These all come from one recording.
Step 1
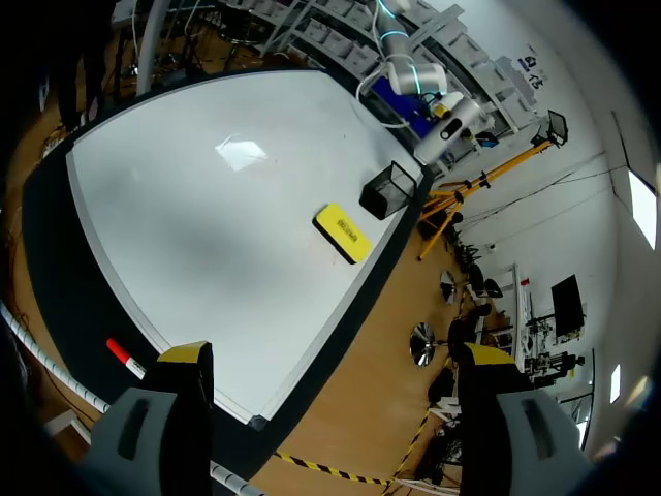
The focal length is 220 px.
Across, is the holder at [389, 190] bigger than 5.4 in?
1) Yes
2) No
2)
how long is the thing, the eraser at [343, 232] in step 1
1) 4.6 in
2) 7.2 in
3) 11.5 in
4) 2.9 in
1)
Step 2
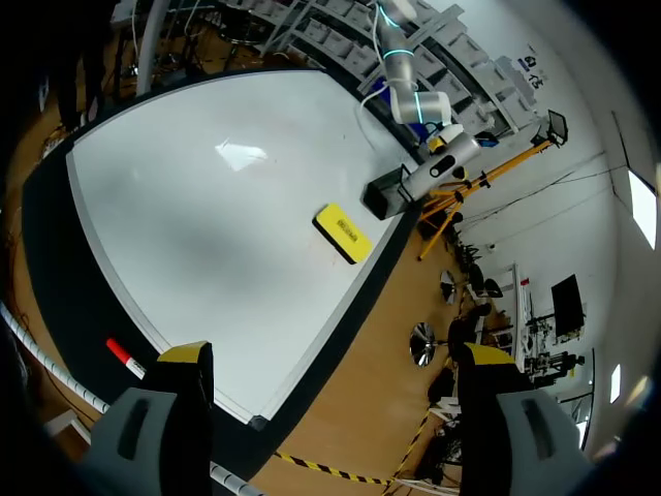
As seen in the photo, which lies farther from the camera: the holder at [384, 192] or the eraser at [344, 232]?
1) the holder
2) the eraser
1)
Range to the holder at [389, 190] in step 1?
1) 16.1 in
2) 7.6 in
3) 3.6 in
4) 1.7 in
1)
